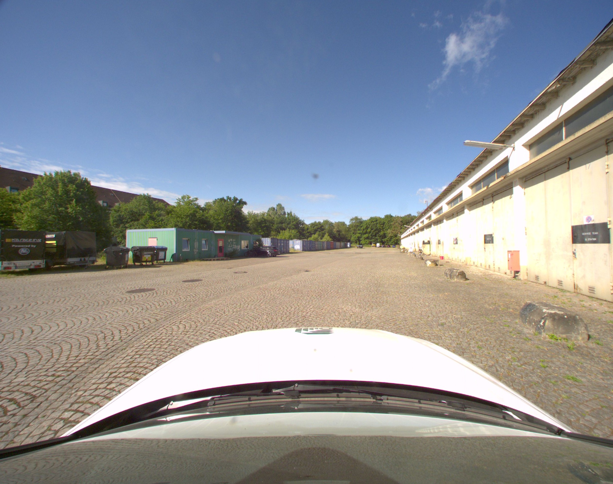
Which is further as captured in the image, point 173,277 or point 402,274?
point 173,277

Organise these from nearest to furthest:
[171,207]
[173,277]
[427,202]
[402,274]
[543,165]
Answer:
1. [543,165]
2. [402,274]
3. [173,277]
4. [427,202]
5. [171,207]

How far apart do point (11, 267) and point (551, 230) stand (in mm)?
23327

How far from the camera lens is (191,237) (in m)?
22.1

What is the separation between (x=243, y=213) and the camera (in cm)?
6594

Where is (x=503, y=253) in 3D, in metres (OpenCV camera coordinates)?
(8.39, 0.54, 10.00)

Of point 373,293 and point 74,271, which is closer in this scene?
point 373,293

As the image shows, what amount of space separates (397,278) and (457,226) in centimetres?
1015

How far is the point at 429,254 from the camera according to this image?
28923mm

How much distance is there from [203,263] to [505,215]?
21.0m

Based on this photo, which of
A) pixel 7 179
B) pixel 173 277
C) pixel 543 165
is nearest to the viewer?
pixel 543 165

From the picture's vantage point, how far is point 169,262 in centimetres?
1999

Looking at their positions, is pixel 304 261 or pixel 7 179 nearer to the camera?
pixel 304 261

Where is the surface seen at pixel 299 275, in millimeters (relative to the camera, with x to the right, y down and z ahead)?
(-593, 1849, 12340)

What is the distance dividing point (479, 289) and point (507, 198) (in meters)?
5.12

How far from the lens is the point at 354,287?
7.99m

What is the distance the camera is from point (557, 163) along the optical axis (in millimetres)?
6667

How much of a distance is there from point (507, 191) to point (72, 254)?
23.8 metres

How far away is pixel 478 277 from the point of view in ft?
30.4

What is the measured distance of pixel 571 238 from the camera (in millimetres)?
6185

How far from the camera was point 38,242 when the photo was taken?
12654 millimetres

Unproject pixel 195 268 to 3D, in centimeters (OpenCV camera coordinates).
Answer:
(-831, 196, 1655)

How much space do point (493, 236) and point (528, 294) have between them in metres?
5.61
